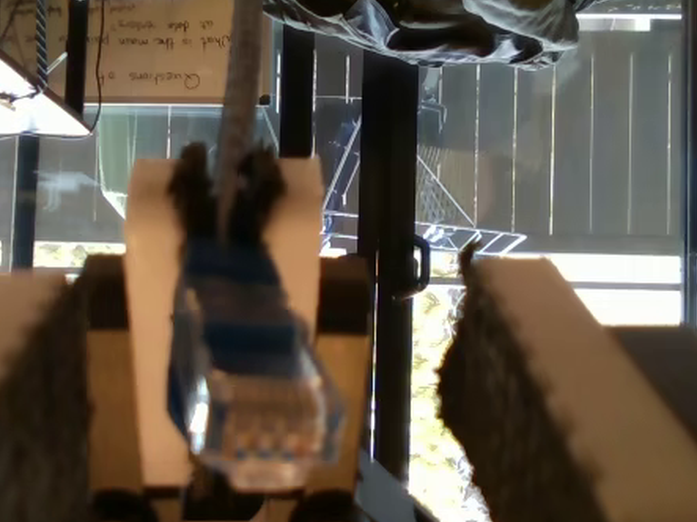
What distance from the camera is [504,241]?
3053 mm

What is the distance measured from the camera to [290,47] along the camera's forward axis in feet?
7.956

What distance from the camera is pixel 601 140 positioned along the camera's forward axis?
2983 millimetres

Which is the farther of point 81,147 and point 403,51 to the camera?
point 81,147

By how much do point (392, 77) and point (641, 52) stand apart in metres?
0.927

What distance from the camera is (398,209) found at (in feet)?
7.982

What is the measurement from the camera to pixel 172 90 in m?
2.316

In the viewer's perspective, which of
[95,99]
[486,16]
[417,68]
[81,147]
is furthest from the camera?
[81,147]

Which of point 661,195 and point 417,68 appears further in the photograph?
point 661,195

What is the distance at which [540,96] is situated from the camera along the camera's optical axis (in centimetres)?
301.5

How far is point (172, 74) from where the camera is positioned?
231.4cm

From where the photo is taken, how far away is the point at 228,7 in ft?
7.608

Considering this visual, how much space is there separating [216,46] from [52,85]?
1.360 ft

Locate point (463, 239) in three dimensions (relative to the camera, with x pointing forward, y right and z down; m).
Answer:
(3.058, 0.361, -0.066)

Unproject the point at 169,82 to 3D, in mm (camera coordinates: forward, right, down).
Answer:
(2314, -435, -432)

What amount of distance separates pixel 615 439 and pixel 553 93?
9.953 ft

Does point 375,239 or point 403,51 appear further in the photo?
point 375,239

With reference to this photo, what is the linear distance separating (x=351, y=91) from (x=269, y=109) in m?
0.528

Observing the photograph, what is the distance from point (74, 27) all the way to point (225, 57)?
36.6 cm

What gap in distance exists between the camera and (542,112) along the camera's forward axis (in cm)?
301.5

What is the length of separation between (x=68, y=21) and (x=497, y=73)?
4.618 feet

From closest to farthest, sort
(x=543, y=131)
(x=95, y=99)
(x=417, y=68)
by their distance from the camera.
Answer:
(x=95, y=99) → (x=417, y=68) → (x=543, y=131)

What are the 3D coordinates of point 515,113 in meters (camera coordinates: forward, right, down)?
(3.026, 0.513, -0.453)
